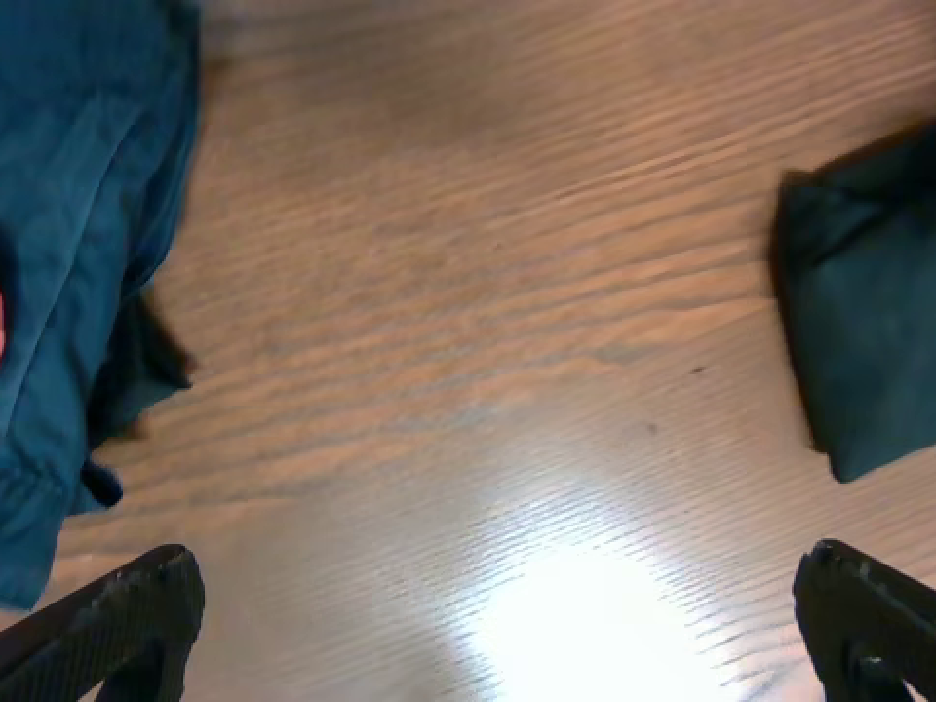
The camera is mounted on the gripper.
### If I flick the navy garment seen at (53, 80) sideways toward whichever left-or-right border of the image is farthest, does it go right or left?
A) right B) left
A

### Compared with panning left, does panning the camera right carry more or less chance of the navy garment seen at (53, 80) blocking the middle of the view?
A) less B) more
A

